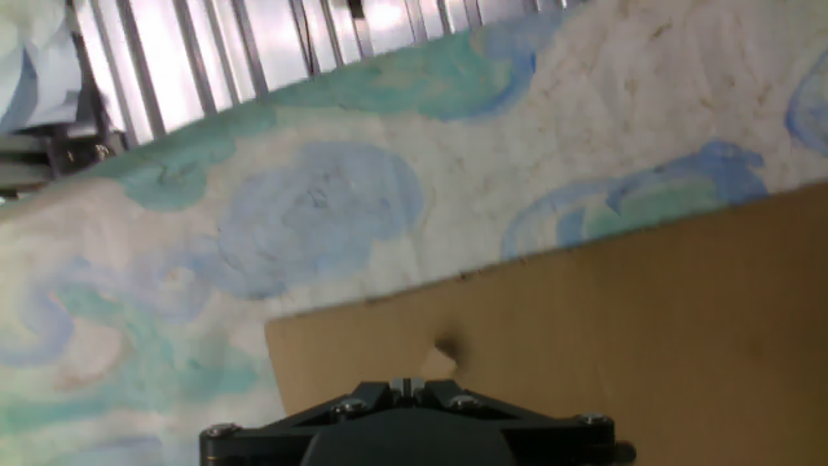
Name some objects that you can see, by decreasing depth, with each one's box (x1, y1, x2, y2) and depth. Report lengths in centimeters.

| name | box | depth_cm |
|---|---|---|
| small wooden block | [420, 347, 457, 381] | 41.3 |
| brown cardboard sheet | [267, 185, 828, 466] | 40.8 |
| metal radiator | [76, 0, 568, 146] | 40.0 |
| white plastic bag | [0, 0, 82, 135] | 38.3 |

